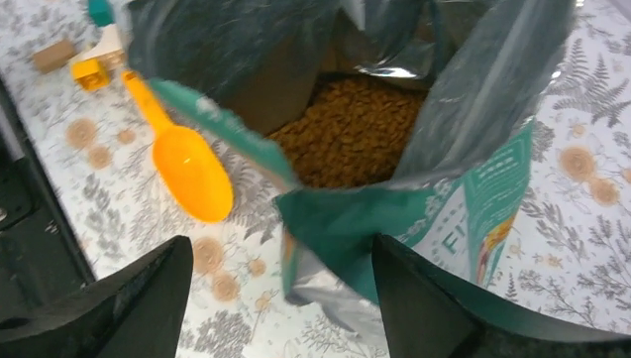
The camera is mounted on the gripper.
### closest to cam between point (171, 269) and point (552, 122)?
point (171, 269)

### Depth to point (378, 286), please. I need it in mm. Leave out the unit.
141

### Any idea how far point (382, 225) is from point (171, 269)? I need it in mm. Leave out the unit.
69

### Can you tell how far point (602, 110) is from the camera? I need it in mm. Leave out the unit.
525

### From where the camera stands, is point (412, 290) or point (382, 225) closer?
point (412, 290)

### Estimate depth: point (617, 231). I need it in mm. Leave out the unit.
481

### Roughly how far is point (602, 110) from point (552, 122) in the actual scene? I need it in mm. Leave out the unit.
63

